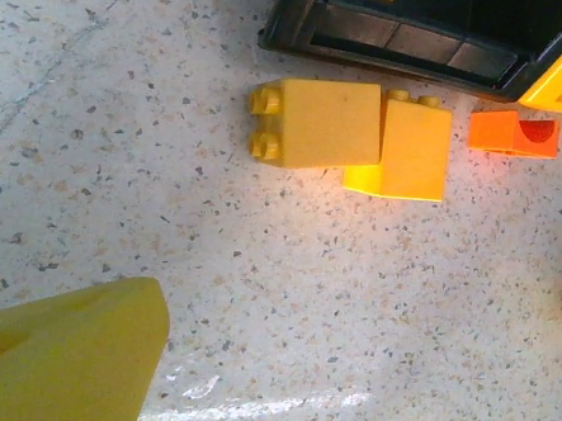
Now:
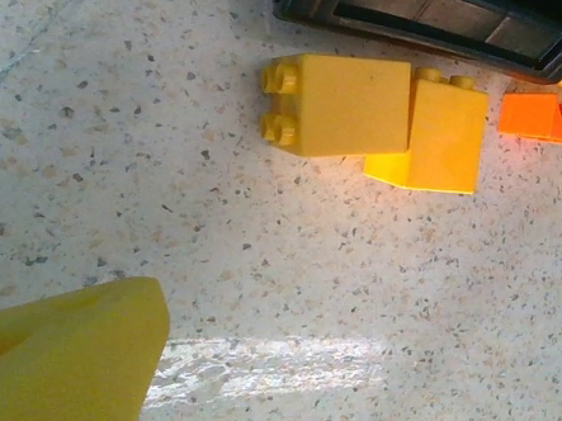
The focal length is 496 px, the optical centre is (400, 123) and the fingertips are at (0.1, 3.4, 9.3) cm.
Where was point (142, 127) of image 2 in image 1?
[143, 146]
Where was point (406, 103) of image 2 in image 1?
[377, 120]
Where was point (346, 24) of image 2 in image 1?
[323, 52]
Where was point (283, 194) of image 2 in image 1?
[270, 206]
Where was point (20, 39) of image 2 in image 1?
[38, 71]
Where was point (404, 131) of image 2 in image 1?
[376, 145]
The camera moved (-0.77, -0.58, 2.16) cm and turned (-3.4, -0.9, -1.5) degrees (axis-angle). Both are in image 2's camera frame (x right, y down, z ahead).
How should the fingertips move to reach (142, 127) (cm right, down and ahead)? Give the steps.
In image 1: (143, 146)
Lens distortion: small
Corrected for the turn = (143, 146) rotated by (3.4, 0.9, 1.5) degrees = (153, 110)
Shift in y = 110 - 127 = -17 px
Pixels from centre = 110 - 123 = -13 px
Depth = (focal length * move down - pixels from centre * move ahead) / shift = (496 * (-0.58) - (-13) * 2.16) / (-17) = (-287.68 - (-28.08)) / (-17) = -259.6 / (-17) = 15.3 cm
Right of the camera = (x - centre x) * depth / focal length = (142 - 400) * 15.3 / 496 = -8.0 cm
Down from the camera = (y - centre y) * depth / focal length = (127 - 123) * 15.3 / 496 = 0.1 cm
From the fingertips = (right, down, depth) - fingertips = (-8.0, 0.1, 15.3) - (0.1, 3.4, 9.3) = (-8.1, -3.3, 6.0) cm
Would the fingertips close on that exact spot? no
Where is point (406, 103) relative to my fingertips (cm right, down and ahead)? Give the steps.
In image 1: (377, 120)
Lens distortion: small
Corrected for the turn = (377, 120) rotated by (3.4, 0.9, 1.5) degrees = (385, 90)
Shift in x = 385 - 406 = -21 px
Pixels from centre = 385 - 400 = -15 px
Depth = (focal length * move right - pixels from centre * move ahead) / shift = (496 * (-0.77) - (-15) * 2.16) / (-21) = (-381.92 - (-32.4)) / (-21) = -349.52 / (-21) = 16.6 cm
Right of the camera = (x - centre x) * depth / focal length = (406 - 400) * 16.6 / 496 = 0.2 cm
Down from the camera = (y - centre y) * depth / focal length = (103 - 123) * 16.6 / 496 = -0.7 cm
From the fingertips = (right, down, depth) - fingertips = (0.2, -0.7, 16.6) - (0.1, 3.4, 9.3) = (0.1, -4.1, 7.3) cm
Would the fingertips close on that exact spot? no
